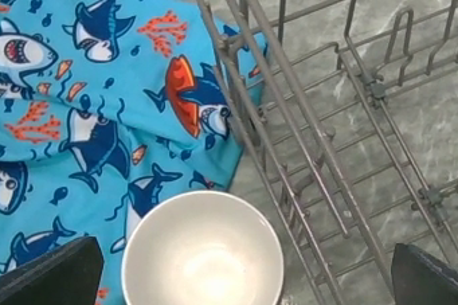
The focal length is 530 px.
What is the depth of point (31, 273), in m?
0.112
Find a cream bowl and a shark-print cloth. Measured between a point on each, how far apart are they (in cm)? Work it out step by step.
Cream bowl: at (203, 272), depth ≈ 42.7 cm
Shark-print cloth: at (39, 121), depth ≈ 43.7 cm
Gap in the image plane ≈ 18.6 cm
Depth gap = 43.7 - 42.7 = 1.0 cm
Distance = √(gap in the image plane² + depth gap²) = √(18.6² + 1.0²) = 18.6 cm
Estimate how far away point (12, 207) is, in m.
0.427
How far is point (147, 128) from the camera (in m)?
0.425
